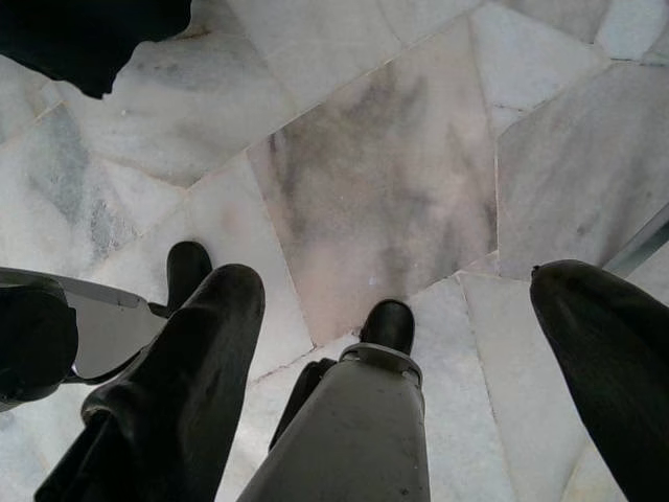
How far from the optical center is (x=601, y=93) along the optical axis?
1.913ft

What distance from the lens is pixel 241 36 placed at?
2.115 ft

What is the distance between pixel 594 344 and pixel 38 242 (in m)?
0.824

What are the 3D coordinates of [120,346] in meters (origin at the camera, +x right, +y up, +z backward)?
(-0.216, -0.102, -0.425)

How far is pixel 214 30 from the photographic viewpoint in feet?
2.132

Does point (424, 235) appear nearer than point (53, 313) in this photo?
No

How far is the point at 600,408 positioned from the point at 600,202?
23.82 inches

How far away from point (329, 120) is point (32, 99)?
0.497 m

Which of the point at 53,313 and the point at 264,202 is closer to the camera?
the point at 53,313

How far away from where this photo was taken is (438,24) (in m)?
0.609

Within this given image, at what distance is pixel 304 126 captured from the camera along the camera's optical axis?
2.081 ft

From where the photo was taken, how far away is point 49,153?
691 millimetres

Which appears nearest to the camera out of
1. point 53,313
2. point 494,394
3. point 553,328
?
point 553,328

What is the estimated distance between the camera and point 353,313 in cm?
62.8

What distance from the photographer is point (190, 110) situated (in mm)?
656

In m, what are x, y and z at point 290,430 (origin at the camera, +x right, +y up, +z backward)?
(-0.019, -0.079, -0.179)

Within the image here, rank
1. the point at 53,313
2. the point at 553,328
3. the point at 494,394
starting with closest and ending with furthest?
the point at 553,328, the point at 53,313, the point at 494,394

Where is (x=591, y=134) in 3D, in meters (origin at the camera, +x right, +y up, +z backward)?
(0.358, 0.156, -0.585)

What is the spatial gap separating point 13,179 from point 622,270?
940 mm

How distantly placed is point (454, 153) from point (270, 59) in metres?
0.311

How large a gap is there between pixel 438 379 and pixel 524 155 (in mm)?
344

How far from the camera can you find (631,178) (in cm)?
57.8

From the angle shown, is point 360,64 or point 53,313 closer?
point 53,313
